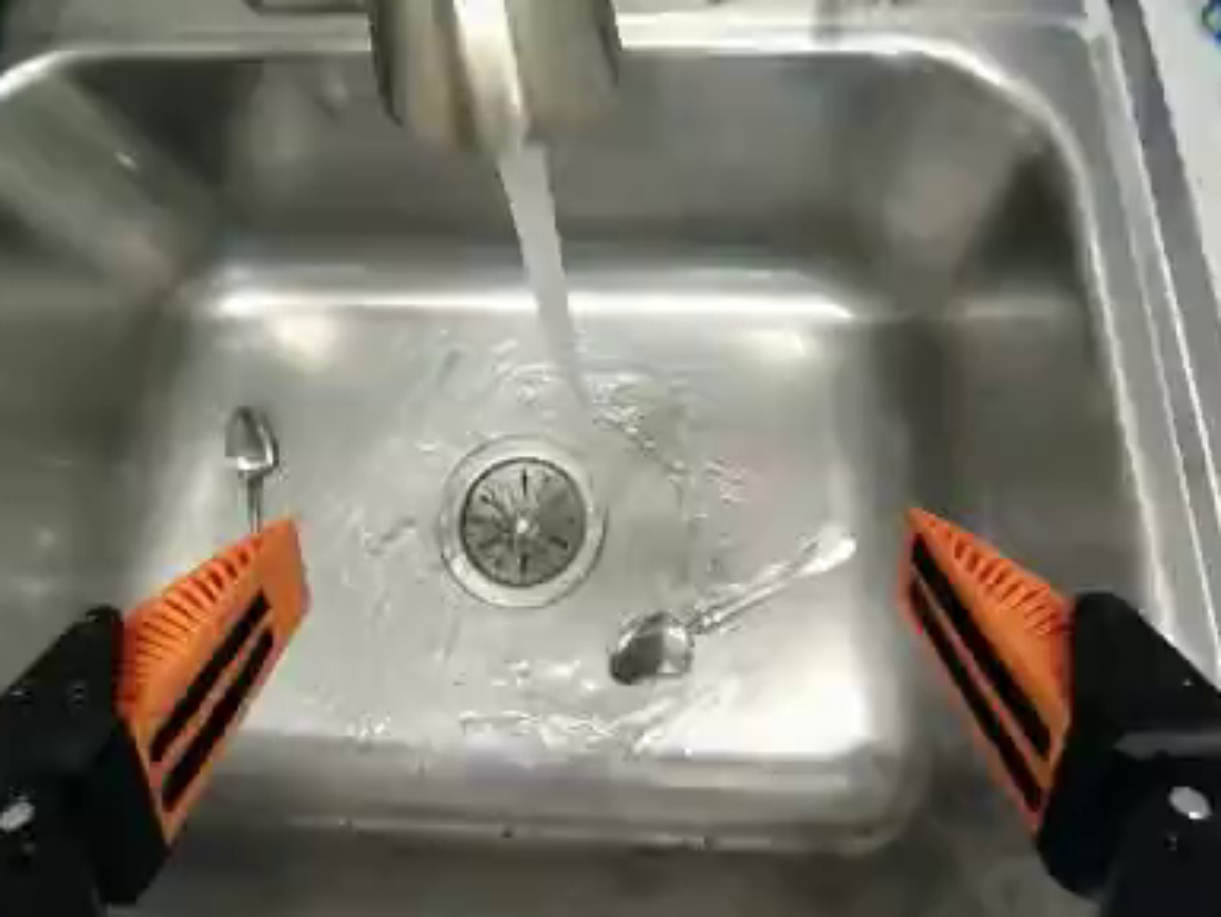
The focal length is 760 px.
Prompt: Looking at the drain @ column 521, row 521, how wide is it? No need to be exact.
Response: About 11cm across.

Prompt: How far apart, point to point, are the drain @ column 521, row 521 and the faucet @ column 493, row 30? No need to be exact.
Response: My estimate is 41cm.

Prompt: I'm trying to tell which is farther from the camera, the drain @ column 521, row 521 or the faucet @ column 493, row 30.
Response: The drain sits farther back.

